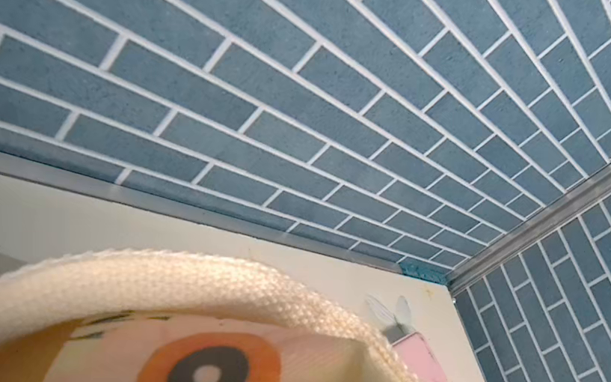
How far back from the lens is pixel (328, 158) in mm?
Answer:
587 mm
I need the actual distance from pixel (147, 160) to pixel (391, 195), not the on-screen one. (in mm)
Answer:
297 mm
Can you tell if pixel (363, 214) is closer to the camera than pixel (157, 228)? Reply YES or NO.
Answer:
NO
